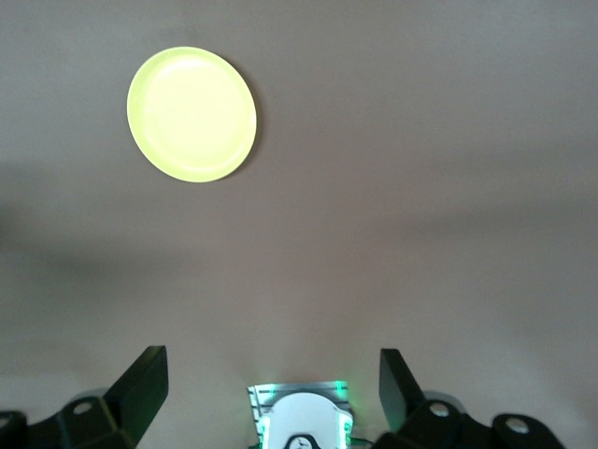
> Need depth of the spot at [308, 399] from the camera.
68.4 centimeters.
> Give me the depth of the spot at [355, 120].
52.0 centimeters.
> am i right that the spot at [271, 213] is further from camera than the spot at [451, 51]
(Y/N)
Y.
